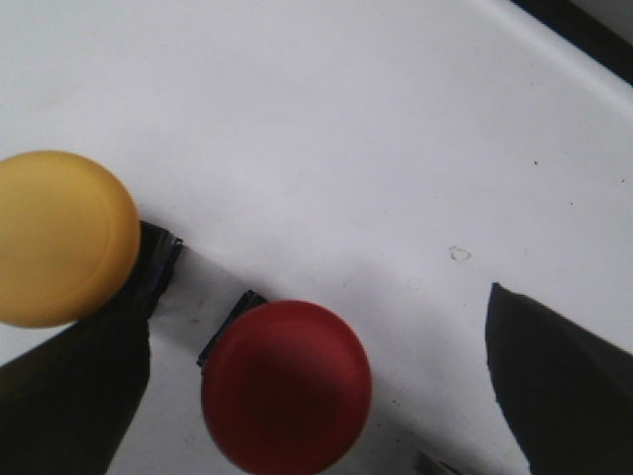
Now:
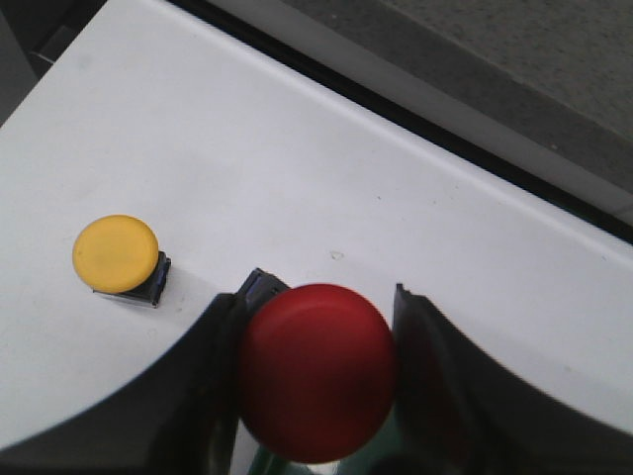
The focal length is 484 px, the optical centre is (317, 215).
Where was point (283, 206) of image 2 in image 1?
[379, 161]
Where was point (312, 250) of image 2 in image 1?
[420, 242]
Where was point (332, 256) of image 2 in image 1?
[453, 255]
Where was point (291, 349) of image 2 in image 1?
moved
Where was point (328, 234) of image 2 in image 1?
[449, 216]
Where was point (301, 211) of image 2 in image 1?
[407, 173]
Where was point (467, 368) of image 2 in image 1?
on the gripper
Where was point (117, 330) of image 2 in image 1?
hidden
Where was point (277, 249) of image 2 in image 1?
[364, 234]
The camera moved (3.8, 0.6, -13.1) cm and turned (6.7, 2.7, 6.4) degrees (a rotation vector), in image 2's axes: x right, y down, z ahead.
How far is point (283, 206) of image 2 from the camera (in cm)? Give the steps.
Same point in image 1: (379, 161)
Lens distortion: small
Corrected for the turn = (379, 161) rotated by (-6.7, -2.7, -6.4) degrees = (352, 213)
Parallax in x = 352 - 283 = 69 px
Pixels from centre = 352 - 317 = 35 px
Depth = (focal length × move right - pixels from centre × move ahead) / parallax = (484 × 3.8 - 35 × (-13.1)) / 69 = (1839.2 - (-458.5)) / 69 = 2297.7 / 69 = 33.3 cm
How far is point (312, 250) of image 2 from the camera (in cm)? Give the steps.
Same point in image 1: (420, 242)
Lens distortion: small
Corrected for the turn = (420, 242) rotated by (-6.7, -2.7, -6.4) degrees = (403, 288)
Parallax in x = 403 - 312 = 91 px
Pixels from centre = 403 - 317 = 86 px
Depth = (focal length × move right - pixels from centre × move ahead) / parallax = (484 × 3.8 - 86 × (-13.1)) / 91 = (1839.2 - (-1126.6)) / 91 = 2965.8 / 91 = 32.6 cm
